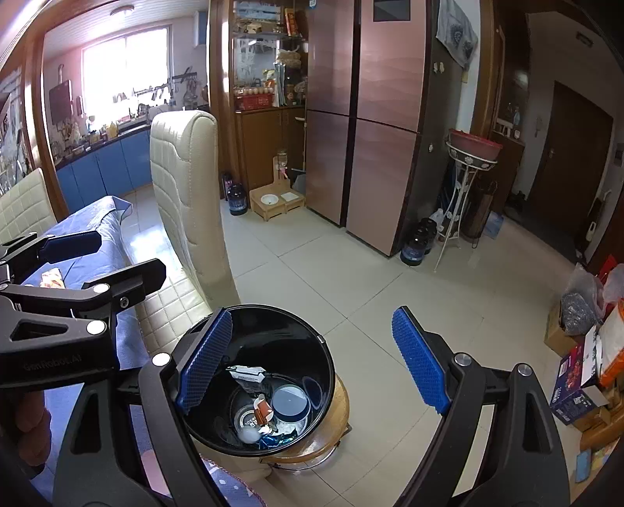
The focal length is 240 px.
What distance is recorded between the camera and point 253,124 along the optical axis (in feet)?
5.080

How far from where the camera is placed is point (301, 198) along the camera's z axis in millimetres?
1921

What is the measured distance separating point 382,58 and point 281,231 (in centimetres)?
128.7

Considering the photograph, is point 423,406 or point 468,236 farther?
point 468,236

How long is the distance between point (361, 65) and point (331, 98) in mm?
308

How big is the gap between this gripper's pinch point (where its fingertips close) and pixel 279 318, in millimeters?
227

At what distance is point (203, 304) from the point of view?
2.077 ft

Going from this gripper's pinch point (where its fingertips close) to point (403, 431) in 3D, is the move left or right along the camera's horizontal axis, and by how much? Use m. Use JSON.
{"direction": "right", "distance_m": 0.358}

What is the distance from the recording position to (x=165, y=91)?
2.323m

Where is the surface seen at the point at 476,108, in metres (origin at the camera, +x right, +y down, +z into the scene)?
(1.077, -0.925, 1.080)

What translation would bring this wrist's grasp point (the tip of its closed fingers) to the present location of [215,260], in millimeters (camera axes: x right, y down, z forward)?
(-156, -21, 242)

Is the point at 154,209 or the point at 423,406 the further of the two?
the point at 154,209

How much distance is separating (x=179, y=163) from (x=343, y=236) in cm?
143.6

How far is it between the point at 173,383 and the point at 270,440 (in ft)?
1.393

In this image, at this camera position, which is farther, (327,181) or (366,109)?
(327,181)

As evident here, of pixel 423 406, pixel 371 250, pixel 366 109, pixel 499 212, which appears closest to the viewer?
pixel 423 406

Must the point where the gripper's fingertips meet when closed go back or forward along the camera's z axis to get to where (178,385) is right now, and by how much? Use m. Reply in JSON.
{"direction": "back", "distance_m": 0.067}

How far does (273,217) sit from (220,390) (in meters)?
1.533

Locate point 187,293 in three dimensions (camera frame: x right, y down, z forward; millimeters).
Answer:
(-377, 130, 660)

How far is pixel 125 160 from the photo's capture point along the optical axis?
2.153 m

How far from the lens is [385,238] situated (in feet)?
4.667

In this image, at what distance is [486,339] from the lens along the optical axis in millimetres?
977

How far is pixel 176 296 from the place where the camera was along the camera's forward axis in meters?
0.646

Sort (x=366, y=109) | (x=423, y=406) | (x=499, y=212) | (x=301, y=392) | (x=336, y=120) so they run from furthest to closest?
1. (x=499, y=212)
2. (x=336, y=120)
3. (x=366, y=109)
4. (x=423, y=406)
5. (x=301, y=392)

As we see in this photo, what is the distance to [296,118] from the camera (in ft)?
5.621

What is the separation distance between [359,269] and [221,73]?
1.768 metres

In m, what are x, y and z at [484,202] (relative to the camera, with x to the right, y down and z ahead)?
(1.265, -0.351, 1.394)
